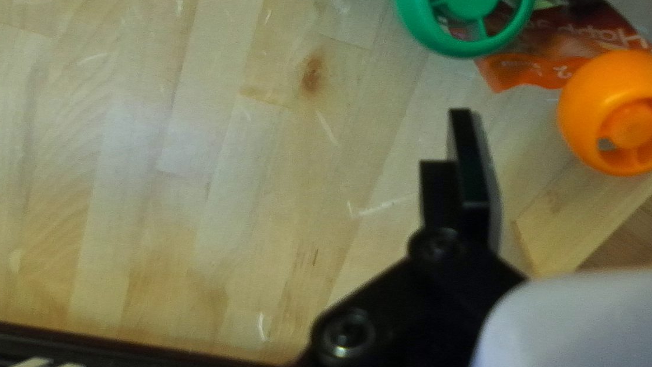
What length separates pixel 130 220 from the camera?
35.2 centimetres

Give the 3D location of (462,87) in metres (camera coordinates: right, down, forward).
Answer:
(0.071, -0.050, 0.313)

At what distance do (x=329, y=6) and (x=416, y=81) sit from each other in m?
0.059

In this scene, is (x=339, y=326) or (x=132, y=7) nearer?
(x=339, y=326)

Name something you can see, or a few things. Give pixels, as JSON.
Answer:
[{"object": "orange-capped pouch", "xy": [624, 113]}]

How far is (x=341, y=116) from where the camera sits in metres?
0.321

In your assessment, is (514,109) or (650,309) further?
(514,109)

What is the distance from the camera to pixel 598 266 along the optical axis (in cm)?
36.5

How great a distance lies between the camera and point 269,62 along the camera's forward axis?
305 millimetres

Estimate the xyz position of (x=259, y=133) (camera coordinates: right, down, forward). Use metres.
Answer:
(-0.034, -0.026, 0.326)

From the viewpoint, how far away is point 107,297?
14.94 inches

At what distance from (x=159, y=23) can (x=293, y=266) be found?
15.7cm

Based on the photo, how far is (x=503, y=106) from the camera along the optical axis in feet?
1.048

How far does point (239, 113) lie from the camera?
0.320 metres

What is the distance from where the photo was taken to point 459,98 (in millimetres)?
317

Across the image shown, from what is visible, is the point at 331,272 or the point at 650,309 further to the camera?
the point at 331,272

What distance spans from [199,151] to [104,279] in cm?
10.1
